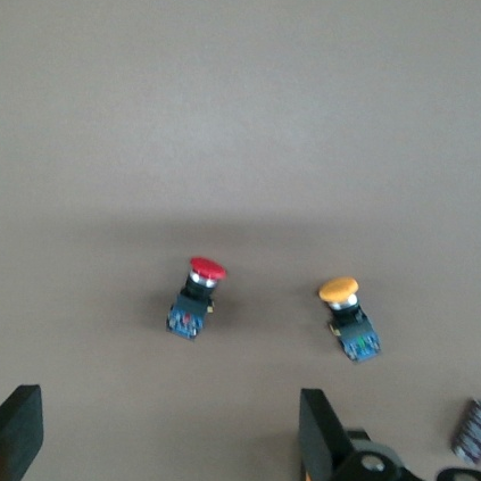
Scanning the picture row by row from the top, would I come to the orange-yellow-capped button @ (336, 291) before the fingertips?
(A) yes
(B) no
A

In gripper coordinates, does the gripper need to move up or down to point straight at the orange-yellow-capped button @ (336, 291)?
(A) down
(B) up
A

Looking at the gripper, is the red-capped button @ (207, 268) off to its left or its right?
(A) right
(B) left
A

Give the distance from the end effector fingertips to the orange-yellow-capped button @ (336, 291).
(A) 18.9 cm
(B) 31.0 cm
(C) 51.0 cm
B

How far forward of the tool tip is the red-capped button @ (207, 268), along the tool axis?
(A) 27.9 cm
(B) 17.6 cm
A

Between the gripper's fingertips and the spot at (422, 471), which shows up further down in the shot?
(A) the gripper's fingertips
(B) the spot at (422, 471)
B

